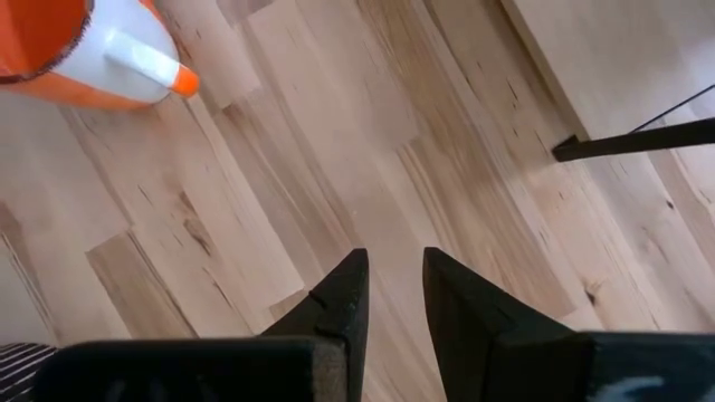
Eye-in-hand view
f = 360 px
end effector lateral offset to the orange mug at column 87, row 49 - left 5 inches
axial distance tip to the orange mug at column 87, row 49 - 3 inches
